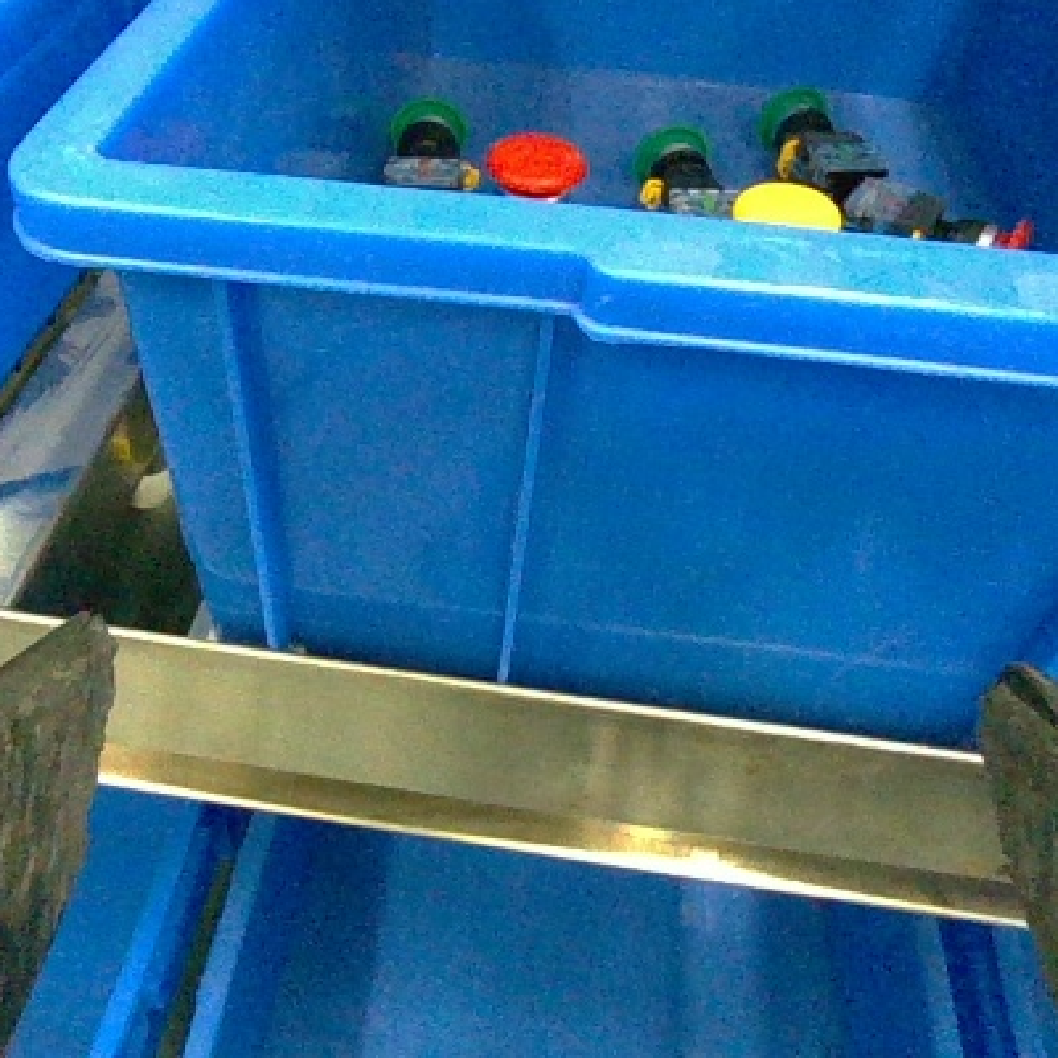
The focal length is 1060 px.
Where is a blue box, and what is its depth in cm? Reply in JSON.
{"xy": [599, 448], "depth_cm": 22.6}
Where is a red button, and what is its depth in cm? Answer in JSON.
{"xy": [535, 165], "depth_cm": 48.0}
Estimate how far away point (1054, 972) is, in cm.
9.3
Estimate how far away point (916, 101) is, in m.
0.610
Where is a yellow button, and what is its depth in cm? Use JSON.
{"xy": [776, 199], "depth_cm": 44.2}
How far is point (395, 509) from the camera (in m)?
0.254
